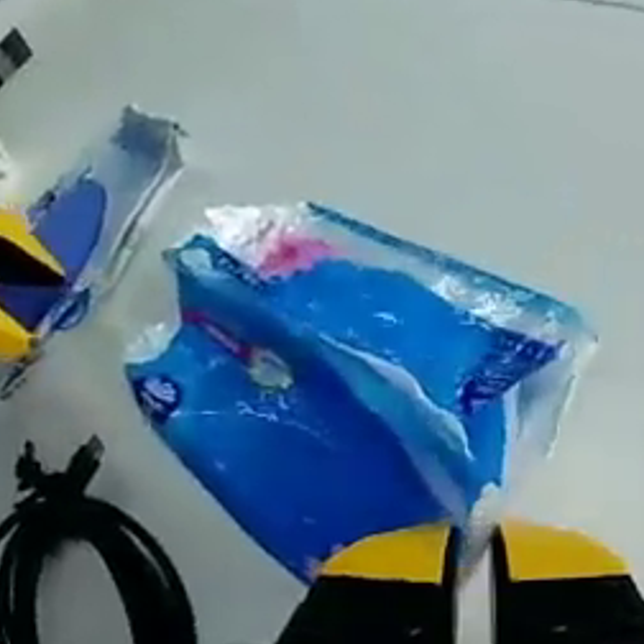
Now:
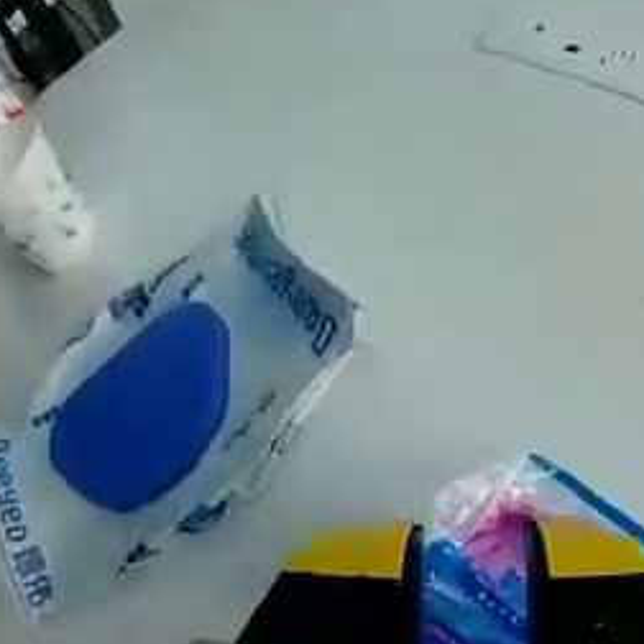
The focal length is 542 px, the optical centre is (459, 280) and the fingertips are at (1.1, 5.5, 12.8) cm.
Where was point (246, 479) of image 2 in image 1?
[102, 273]
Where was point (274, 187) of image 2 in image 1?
[147, 104]
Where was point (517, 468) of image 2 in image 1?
[293, 212]
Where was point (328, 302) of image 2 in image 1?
[159, 134]
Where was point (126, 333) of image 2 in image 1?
[37, 221]
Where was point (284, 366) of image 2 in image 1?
[137, 195]
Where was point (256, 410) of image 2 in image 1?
[116, 229]
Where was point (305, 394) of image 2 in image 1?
[143, 200]
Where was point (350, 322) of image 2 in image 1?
[174, 142]
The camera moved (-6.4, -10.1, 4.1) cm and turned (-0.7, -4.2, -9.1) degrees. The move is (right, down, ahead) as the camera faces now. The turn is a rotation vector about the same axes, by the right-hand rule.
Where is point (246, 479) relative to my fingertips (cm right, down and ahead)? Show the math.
Same point in image 1: (102, 273)
Lens distortion: too large to triangulate
Estimated depth ~ 17.3 cm
Right of the camera ~ -7.6 cm
Down from the camera ~ 7.1 cm
From the fingertips = (right, down, depth) - fingertips = (-7.6, 7.1, 17.3) - (1.1, 5.5, 12.8) = (-8.7, 1.6, 4.5) cm
Between the fingers? no
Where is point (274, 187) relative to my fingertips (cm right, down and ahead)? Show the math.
Same point in image 1: (147, 104)
Lens distortion: too large to triangulate
Estimated depth ~ 27.5 cm
Right of the camera ~ -9.9 cm
Down from the camera ~ -5.0 cm
From the fingertips = (right, down, depth) - fingertips = (-9.9, -5.0, 27.5) - (1.1, 5.5, 12.8) = (-11.0, -10.5, 14.7) cm
Between the fingers? no
